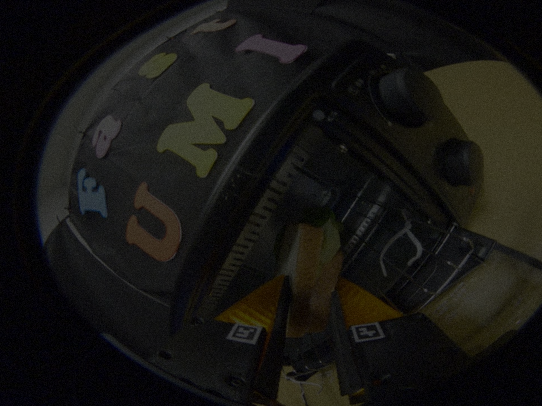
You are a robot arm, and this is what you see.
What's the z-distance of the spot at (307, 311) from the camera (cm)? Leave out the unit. 9.5
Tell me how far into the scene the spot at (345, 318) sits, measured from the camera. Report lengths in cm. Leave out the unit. 6.7
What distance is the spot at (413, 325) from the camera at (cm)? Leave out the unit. 3.9
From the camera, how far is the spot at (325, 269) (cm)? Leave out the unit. 10.8
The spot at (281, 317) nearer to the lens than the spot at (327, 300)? yes
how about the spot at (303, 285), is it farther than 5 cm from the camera yes
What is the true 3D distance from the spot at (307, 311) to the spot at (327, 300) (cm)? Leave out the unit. 1.6
